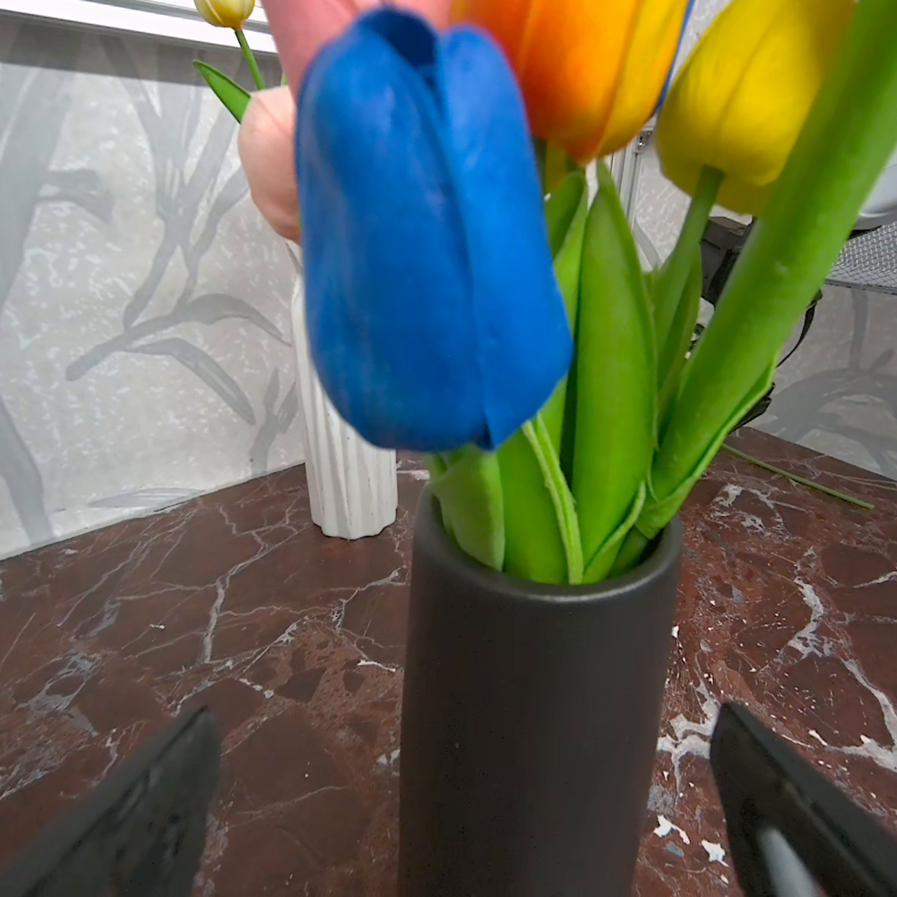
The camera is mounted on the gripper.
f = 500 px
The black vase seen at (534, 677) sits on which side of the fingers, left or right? Right
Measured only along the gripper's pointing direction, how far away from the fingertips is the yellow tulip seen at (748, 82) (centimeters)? Around 5.1 centimeters
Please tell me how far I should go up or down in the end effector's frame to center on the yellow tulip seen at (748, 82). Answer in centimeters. Up: 10.3 centimeters
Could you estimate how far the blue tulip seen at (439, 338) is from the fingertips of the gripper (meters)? Around 0.075 meters
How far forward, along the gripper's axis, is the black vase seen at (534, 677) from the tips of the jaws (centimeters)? Around 1.8 centimeters
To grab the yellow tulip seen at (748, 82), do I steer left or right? Right
